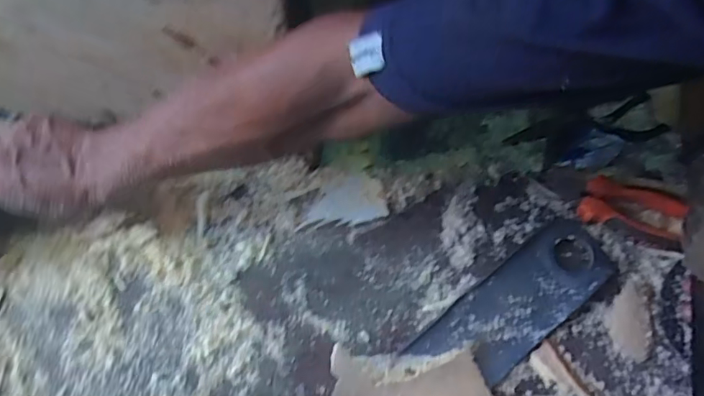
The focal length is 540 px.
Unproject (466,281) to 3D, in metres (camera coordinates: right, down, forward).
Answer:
(0.109, 0.080, 0.520)

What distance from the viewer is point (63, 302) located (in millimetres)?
491

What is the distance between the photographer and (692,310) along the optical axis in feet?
1.63

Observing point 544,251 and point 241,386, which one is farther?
point 544,251

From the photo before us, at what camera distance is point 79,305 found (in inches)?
19.35

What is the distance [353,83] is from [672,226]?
400mm

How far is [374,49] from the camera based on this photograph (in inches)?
11.23

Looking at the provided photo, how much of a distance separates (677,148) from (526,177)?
16.5cm

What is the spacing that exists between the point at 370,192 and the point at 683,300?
0.987ft

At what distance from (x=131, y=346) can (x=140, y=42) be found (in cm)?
27.2

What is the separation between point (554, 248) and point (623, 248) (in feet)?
0.22

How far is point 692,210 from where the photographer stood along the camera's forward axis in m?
0.52

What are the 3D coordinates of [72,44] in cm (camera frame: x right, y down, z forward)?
(-21.5, -11.8, 40.1)

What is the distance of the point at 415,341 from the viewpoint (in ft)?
1.59

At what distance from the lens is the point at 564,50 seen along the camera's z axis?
0.755ft

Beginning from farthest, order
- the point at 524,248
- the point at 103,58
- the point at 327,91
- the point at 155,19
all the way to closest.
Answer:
the point at 524,248
the point at 103,58
the point at 155,19
the point at 327,91

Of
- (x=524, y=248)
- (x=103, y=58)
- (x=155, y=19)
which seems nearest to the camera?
(x=155, y=19)

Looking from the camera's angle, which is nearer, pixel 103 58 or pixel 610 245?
pixel 103 58

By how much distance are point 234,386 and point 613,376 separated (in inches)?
13.23

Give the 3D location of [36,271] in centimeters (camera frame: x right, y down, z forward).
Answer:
(-30.5, 7.1, 49.9)

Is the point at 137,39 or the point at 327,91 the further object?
the point at 137,39

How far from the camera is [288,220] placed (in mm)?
537

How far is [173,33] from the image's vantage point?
0.37 meters
